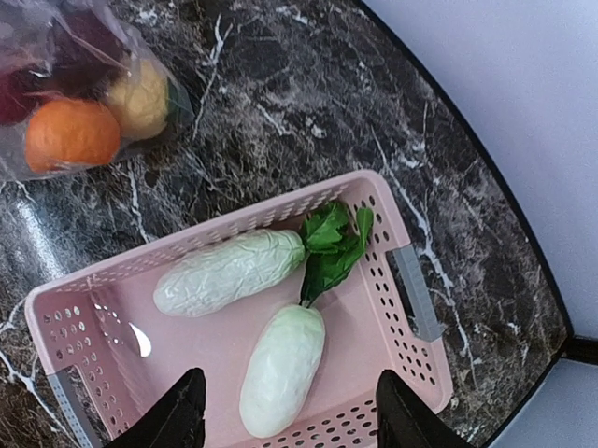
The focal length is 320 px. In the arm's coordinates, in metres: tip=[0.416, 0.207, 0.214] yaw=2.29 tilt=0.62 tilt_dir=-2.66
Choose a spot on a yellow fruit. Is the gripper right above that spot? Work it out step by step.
Yellow fruit: pixel (140, 98)
Spot straight below the gripper: (257, 315)
Offset right in the image ~ -0.102 m
Offset up in the image ~ 0.173 m
Image right, in the arm's axes = (cos(yaw), sin(yaw)) = (cos(2.29), sin(2.29)) = (-0.659, 0.752)
Image up, in the arm's axes = (-sin(yaw), cos(yaw)) = (-0.752, -0.659)
Move = offset right * image right + offset up * image up = -0.102 * (-0.659, 0.752) + 0.173 * (-0.752, -0.659) = (-0.063, -0.191) m
Goal = tip + move = (0.416, 0.207) + (-0.063, -0.191) = (0.353, 0.016) m
Distance to move = sqrt((-0.063)**2 + (-0.191)**2) = 0.201 m
Lined up (within 0.02 m)? 0.201 >= 0.02, so no
